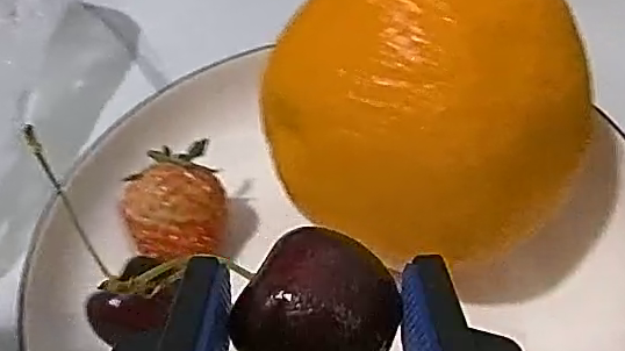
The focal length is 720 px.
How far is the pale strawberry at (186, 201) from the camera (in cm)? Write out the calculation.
True span ≈ 3.4 cm
Edges: (120, 213), (228, 195)
Apparent span = √((228 − 120)² + (213 − 195)²) = 109 px
Depth = focal length × true span / apparent span = 720 × 3.4 / 109 = 22.5 cm
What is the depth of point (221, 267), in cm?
11.8
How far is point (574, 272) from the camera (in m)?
0.20
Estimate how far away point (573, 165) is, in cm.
17.5
